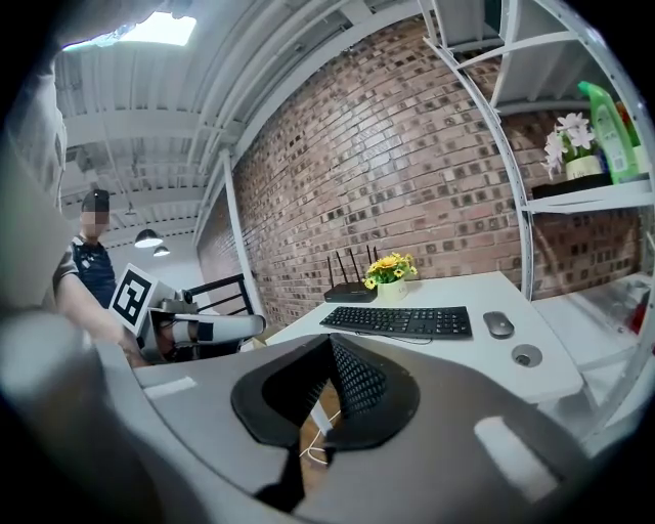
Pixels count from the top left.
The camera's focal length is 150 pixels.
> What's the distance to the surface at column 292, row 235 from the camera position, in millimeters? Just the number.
1214
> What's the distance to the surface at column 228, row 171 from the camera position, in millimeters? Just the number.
1479
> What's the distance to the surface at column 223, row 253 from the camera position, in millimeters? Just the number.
2477
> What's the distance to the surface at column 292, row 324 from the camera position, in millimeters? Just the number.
594
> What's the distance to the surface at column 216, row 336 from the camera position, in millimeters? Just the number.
131
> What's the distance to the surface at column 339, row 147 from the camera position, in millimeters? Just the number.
801
